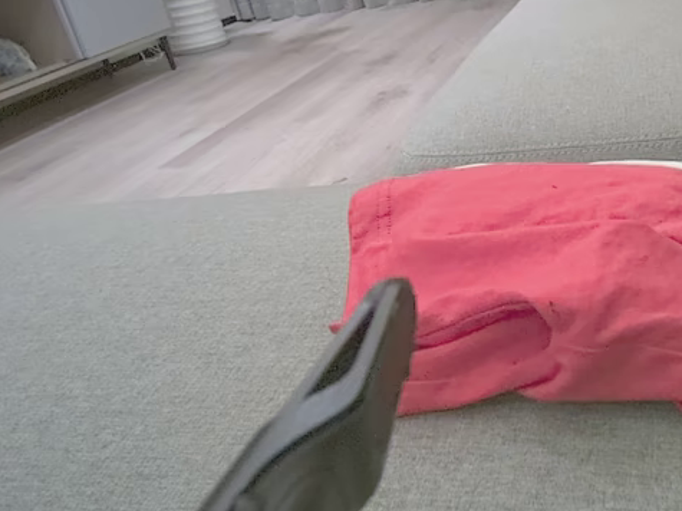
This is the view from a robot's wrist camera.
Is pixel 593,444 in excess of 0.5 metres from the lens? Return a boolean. false
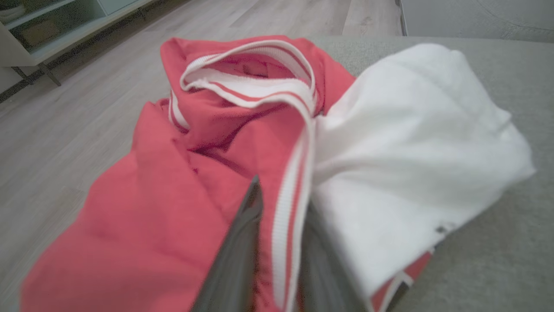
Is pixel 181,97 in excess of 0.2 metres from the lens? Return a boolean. false
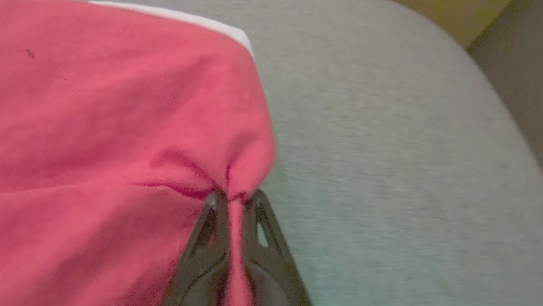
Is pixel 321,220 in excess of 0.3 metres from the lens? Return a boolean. false
